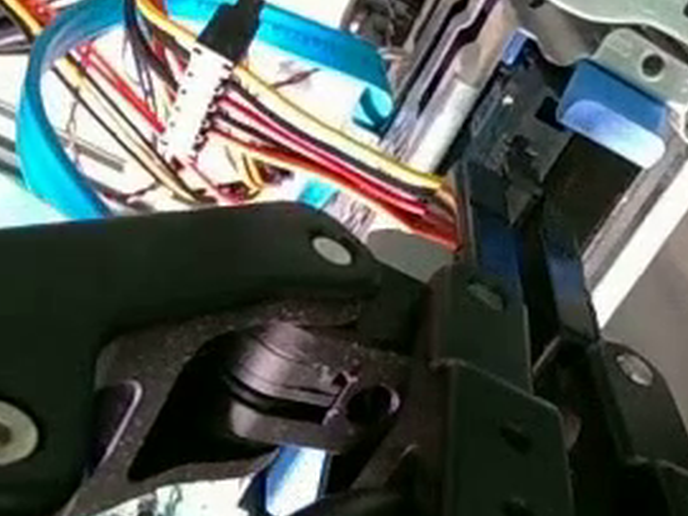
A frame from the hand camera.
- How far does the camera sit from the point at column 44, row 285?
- Approximately 8.7 centimeters
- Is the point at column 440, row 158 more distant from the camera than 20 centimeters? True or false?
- False
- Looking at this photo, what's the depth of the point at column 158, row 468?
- Approximately 10.3 centimeters
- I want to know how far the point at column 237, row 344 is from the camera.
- Approximately 10.7 centimeters
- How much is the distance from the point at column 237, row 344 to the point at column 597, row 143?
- Approximately 8.1 centimeters
